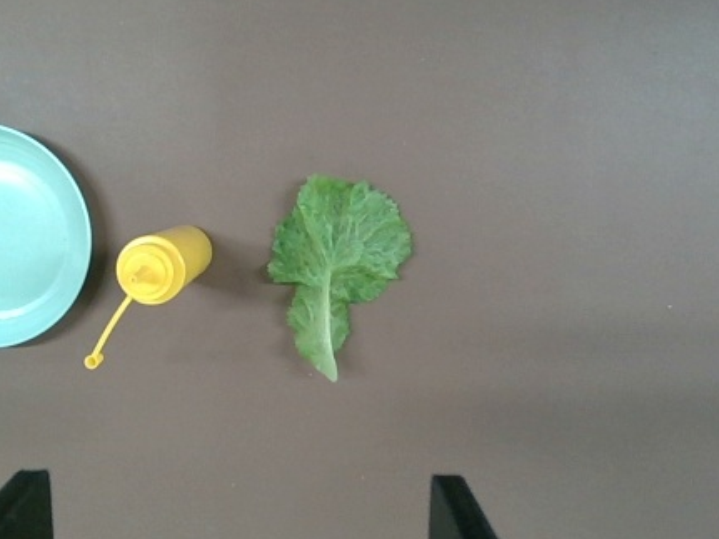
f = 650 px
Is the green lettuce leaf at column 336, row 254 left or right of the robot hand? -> right
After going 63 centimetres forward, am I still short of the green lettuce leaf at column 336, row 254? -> no
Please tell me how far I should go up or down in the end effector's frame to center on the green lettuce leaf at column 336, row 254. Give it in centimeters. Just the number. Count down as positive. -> -1.4
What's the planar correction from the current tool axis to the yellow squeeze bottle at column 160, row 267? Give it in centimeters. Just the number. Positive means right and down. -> [-7.2, -2.0]
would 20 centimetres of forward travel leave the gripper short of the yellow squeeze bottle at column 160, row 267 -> yes
